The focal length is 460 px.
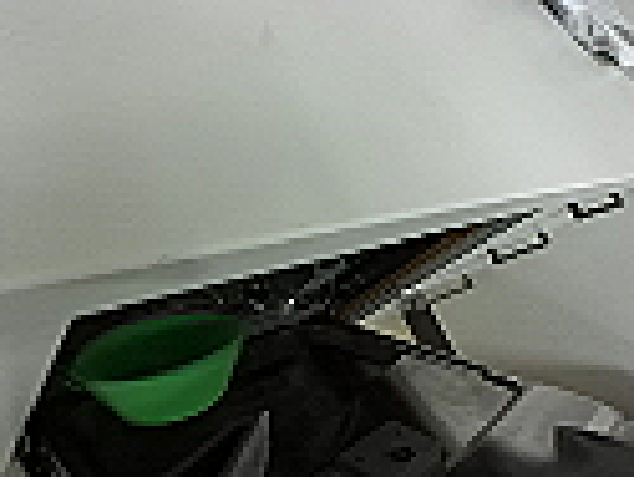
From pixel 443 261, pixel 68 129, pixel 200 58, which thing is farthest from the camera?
pixel 443 261

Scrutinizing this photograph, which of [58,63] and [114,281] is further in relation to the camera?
[58,63]

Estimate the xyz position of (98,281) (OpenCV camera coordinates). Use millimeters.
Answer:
(-76, 15, 164)

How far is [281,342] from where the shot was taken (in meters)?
0.93

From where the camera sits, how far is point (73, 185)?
0.563ft

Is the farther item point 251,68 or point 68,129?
point 251,68

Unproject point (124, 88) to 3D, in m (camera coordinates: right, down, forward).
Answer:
(-0.087, -0.067, 0.211)

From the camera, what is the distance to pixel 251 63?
0.26 metres

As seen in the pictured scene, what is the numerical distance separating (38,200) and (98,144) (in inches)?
1.47

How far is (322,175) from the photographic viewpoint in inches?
9.73

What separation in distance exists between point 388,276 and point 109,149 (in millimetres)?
765

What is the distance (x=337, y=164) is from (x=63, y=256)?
14.8cm

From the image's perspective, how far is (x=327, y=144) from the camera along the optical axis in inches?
10.38

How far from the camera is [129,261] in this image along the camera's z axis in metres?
0.17

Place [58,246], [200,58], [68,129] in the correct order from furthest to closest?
[200,58], [68,129], [58,246]

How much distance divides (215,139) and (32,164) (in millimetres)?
79

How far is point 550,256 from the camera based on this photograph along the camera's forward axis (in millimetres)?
1134

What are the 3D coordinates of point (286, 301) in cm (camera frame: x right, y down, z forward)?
(-6.3, 13.4, 97.7)

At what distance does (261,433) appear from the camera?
0.412 ft

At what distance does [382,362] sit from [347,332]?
0.404 feet

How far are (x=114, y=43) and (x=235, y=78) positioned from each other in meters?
0.06

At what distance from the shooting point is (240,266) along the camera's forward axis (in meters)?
0.22

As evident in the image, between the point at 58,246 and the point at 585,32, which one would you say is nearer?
the point at 58,246
